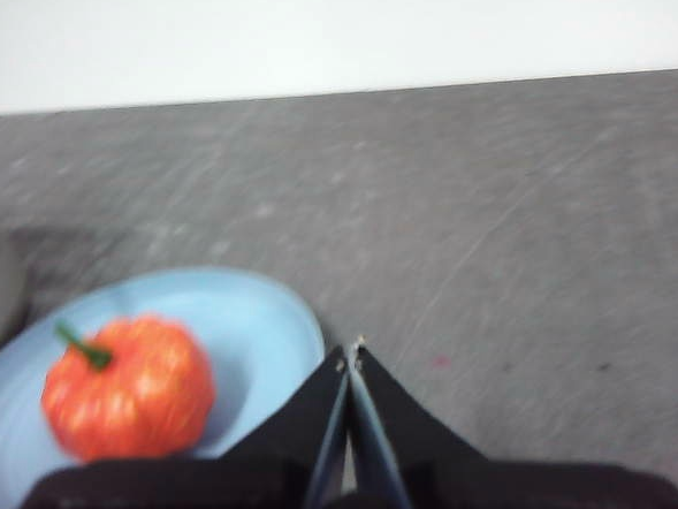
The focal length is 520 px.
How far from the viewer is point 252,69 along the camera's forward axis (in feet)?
2.467

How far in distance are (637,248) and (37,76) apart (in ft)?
2.724

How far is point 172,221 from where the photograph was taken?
0.483 meters

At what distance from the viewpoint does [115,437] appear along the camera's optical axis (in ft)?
0.772

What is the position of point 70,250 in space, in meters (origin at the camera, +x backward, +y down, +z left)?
(-0.459, -0.003, 0.233)

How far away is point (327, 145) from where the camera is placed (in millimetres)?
593

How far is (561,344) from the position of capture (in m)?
0.308

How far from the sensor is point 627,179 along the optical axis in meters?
0.460

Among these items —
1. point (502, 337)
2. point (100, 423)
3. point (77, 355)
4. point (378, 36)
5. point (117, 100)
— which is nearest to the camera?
point (100, 423)

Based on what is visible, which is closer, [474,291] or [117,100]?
[474,291]

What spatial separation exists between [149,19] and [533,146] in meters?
0.545

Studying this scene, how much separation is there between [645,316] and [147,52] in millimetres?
715

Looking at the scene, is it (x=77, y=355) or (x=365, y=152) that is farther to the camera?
(x=365, y=152)

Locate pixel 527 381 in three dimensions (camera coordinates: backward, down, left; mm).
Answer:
(-289, 71, -106)

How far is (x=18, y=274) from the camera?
0.353 m

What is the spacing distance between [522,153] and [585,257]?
0.602 ft

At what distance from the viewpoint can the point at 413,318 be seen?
13.46 inches

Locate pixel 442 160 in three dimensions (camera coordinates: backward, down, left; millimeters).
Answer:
(-531, -96, -106)

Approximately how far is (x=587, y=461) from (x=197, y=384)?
193 millimetres

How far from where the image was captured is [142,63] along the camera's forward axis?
0.765 meters

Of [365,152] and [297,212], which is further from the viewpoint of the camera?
[365,152]

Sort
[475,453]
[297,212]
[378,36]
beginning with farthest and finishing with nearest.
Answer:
1. [378,36]
2. [297,212]
3. [475,453]

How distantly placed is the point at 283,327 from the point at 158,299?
97 mm
